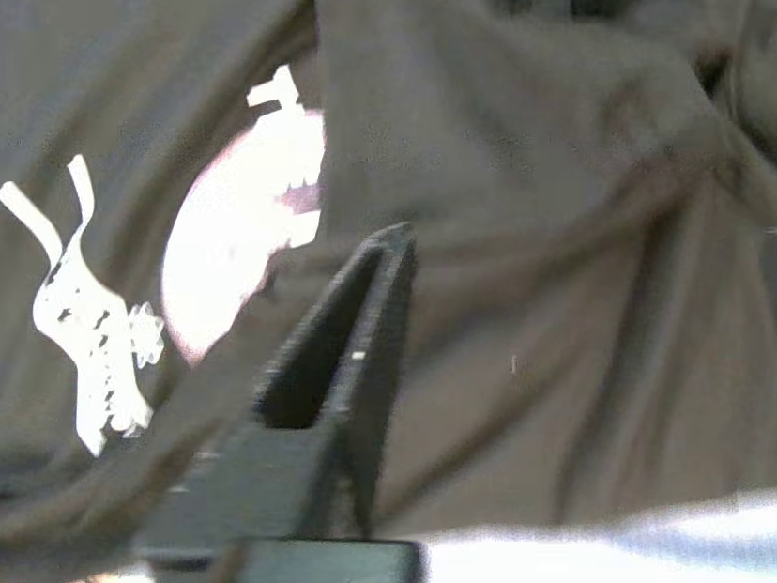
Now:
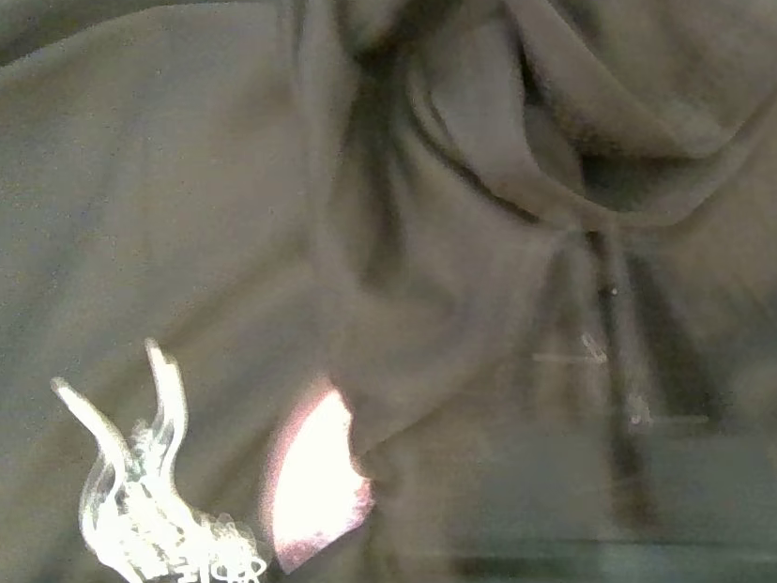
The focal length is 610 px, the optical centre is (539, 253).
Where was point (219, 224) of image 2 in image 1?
[101, 34]
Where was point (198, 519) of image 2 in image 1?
[113, 297]
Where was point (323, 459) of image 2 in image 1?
[199, 240]
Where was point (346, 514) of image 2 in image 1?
[221, 289]
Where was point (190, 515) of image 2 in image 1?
[107, 293]
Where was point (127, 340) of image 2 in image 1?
[45, 141]
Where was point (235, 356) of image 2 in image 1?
[123, 148]
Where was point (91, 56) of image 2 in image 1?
out of view
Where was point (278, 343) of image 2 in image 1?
[153, 134]
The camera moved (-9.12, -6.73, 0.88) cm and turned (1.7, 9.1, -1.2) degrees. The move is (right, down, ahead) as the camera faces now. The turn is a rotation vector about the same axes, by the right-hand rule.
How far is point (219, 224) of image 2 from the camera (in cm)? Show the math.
Match in image 1: (101, 34)
Lens distortion: small
With the camera's turn undone = (101, 34) rotated by (-1.7, -9.1, 1.2) degrees = (-54, 13)
Shift in x = -54 - 219 = -273 px
Pixels from centre = -54 - 539 = -593 px
Depth = (focal length * move right - pixels from centre * move ahead) / shift = (610 * (-9.12) - (-593) * 0.88) / (-273) = (-5563.2 - (-521.84)) / (-273) = -5041.36 / (-273) = 18.5 cm
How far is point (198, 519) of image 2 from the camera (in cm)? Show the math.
Match in image 1: (113, 297)
Lens distortion: small
With the camera's turn undone = (113, 297) rotated by (-1.7, -9.1, 1.2) degrees = (-53, 311)
Shift in x = -53 - 198 = -251 px
Pixels from centre = -53 - 539 = -592 px
Depth = (focal length * move right - pixels from centre * move ahead) / shift = (610 * (-9.12) - (-592) * 0.88) / (-251) = (-5563.2 - (-520.96)) / (-251) = -5042.24 / (-251) = 20.1 cm
